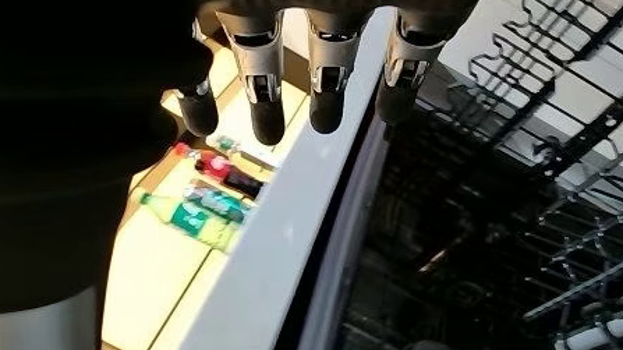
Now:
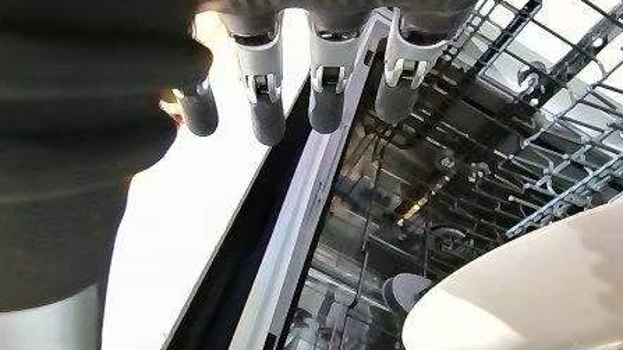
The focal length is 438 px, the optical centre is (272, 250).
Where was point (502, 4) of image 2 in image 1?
[517, 88]
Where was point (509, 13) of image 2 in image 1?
[524, 96]
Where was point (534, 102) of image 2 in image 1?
[549, 173]
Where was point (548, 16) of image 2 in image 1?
[561, 99]
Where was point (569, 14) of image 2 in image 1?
[582, 98]
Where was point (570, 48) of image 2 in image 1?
[583, 127]
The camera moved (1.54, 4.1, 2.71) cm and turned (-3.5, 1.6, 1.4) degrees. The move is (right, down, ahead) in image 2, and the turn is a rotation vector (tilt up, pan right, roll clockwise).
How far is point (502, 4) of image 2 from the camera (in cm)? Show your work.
Match in image 1: (517, 88)
Lens distortion: small
With the camera's turn undone = (517, 88) rotated by (3.5, -1.6, -1.4) degrees = (503, 54)
Parallax in y = 54 - 4 = 50 px
Pixels from centre = 54 - 250 = -196 px
Depth = (focal length × move down - pixels from centre × move ahead) / parallax = (438 × 4.1 - (-196) × 2.71) / 50 = (1795.8 - (-531.16)) / 50 = 2326.96 / 50 = 46.5 cm
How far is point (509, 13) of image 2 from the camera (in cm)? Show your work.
Match in image 1: (524, 96)
Lens distortion: small
With the camera's turn undone = (524, 96) rotated by (3.5, -1.6, -1.4) degrees = (510, 62)
Parallax in y = 62 - 13 = 49 px
Pixels from centre = 62 - 250 = -188 px
Depth = (focal length × move down - pixels from centre × move ahead) / parallax = (438 × 4.1 - (-188) × 2.71) / 49 = (1795.8 - (-509.48)) / 49 = 2305.28 / 49 = 47.0 cm
